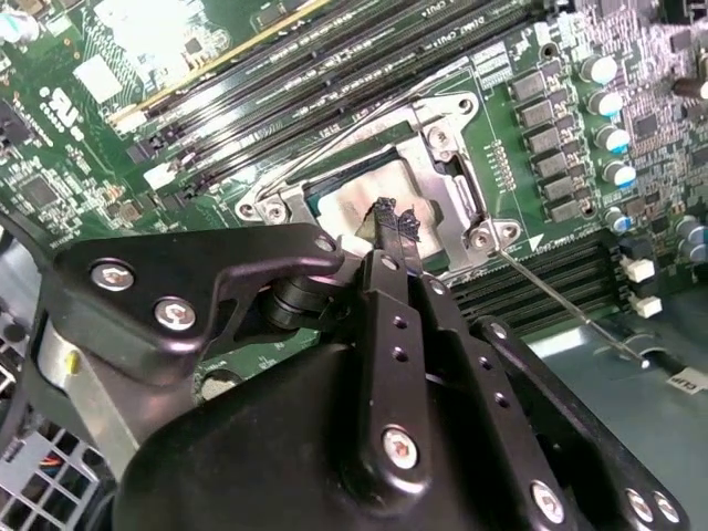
Depth estimate for the surface at (372, 238), please.
=> 14.8 cm
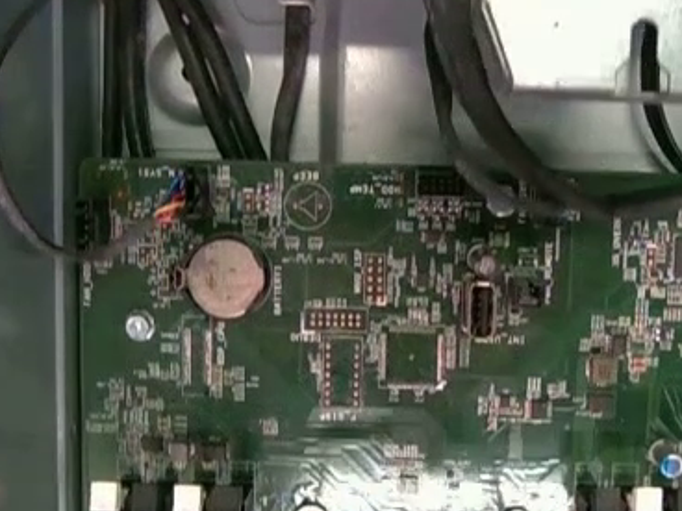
Depth estimate for the surface at (588, 39), please.
=> 10.6 cm
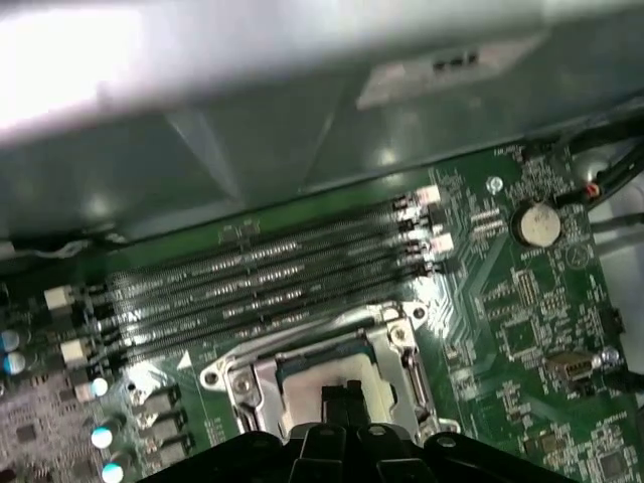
Depth estimate for the surface at (489, 259), please.
=> 18.5 cm
